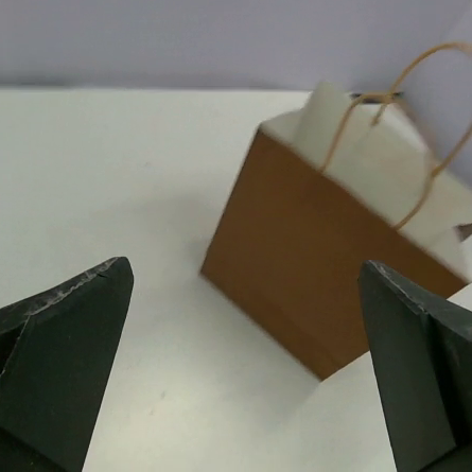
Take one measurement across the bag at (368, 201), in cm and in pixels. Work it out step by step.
Actual size ≈ 18.5 cm
Endpoints: (304, 105), (423, 285)
Size in the image = √((423 - 304)² + (285 - 105)²) = 216 px
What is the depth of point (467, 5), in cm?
82.1
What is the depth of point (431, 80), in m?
0.920
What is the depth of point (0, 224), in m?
0.501
